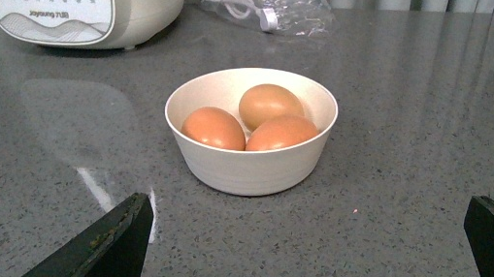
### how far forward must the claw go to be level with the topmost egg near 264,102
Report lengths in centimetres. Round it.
18

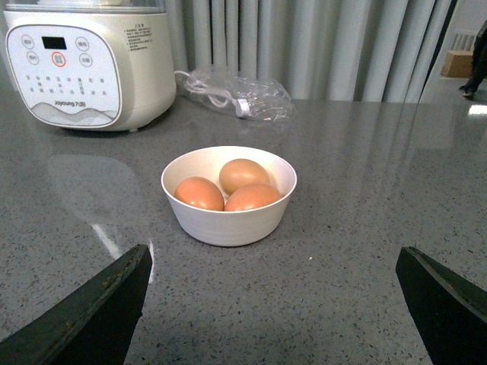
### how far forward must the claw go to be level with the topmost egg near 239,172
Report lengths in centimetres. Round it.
18

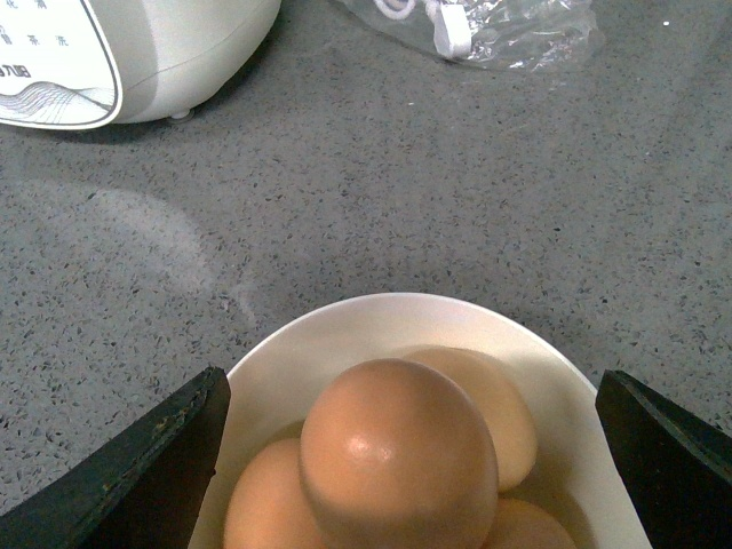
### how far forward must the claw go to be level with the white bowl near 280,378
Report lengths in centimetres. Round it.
3

